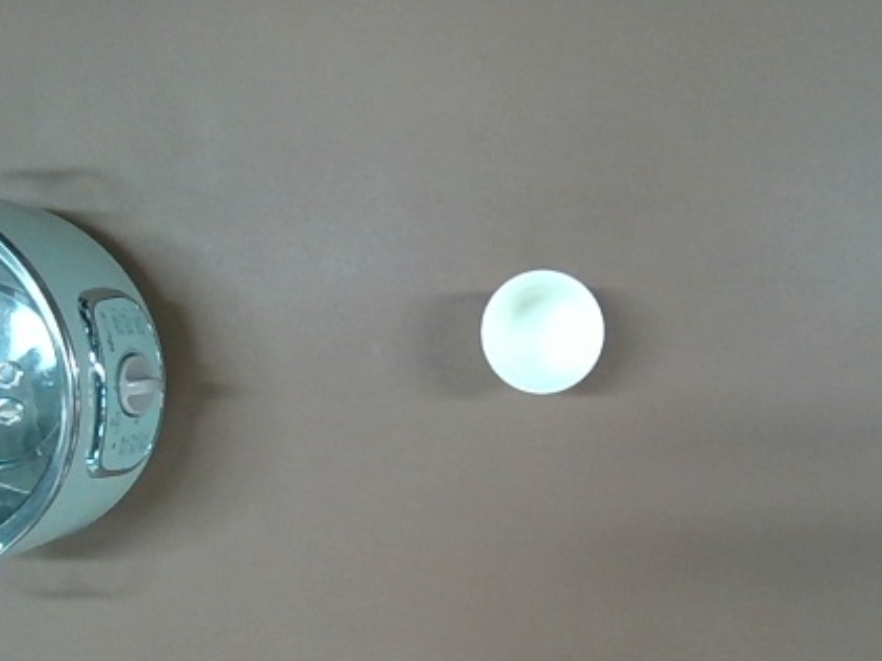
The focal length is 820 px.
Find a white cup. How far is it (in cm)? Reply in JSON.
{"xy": [540, 322], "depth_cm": 51.3}
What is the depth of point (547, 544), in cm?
61.4
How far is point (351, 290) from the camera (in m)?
0.594
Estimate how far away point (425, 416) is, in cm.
60.5
